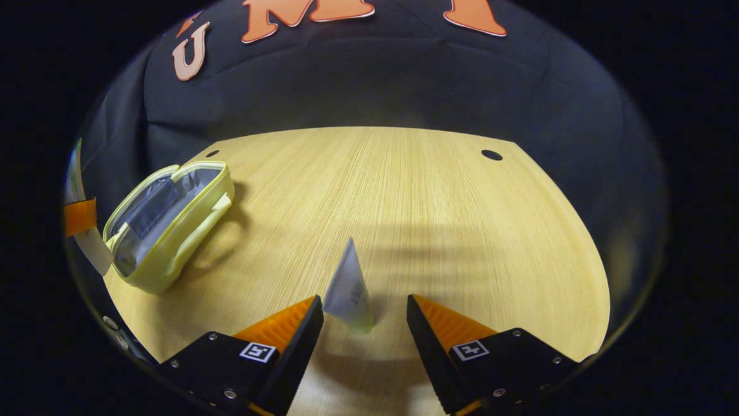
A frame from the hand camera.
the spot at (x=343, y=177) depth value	35 cm
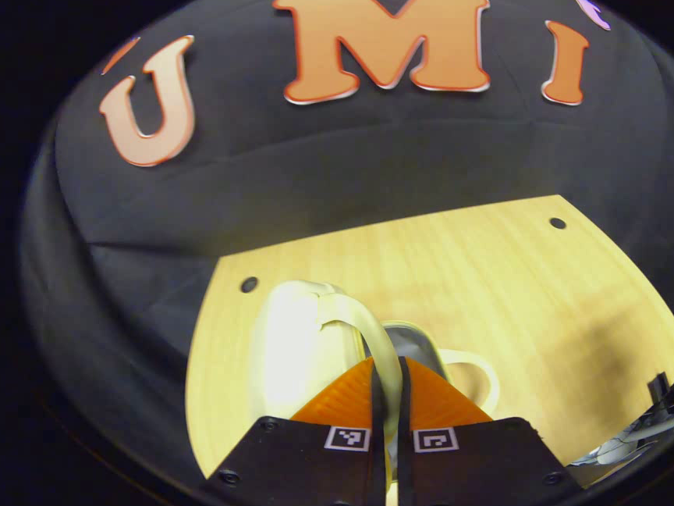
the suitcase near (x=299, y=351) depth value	15 cm
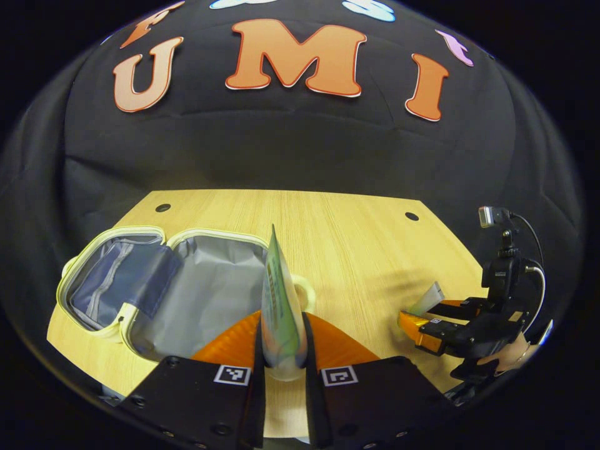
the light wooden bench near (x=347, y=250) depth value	48 cm
